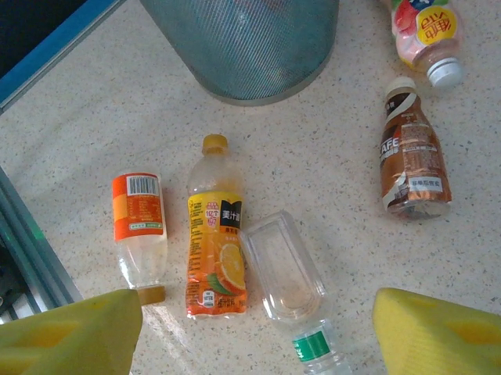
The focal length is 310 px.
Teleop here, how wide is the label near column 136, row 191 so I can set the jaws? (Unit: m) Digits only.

0.053

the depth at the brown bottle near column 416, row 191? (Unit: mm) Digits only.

274

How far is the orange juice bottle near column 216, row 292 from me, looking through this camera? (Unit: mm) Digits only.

286

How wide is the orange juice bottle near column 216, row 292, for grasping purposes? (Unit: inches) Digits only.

2.0

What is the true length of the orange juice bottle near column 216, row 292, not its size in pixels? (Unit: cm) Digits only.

20.0

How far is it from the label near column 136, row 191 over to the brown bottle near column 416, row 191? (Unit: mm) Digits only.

289

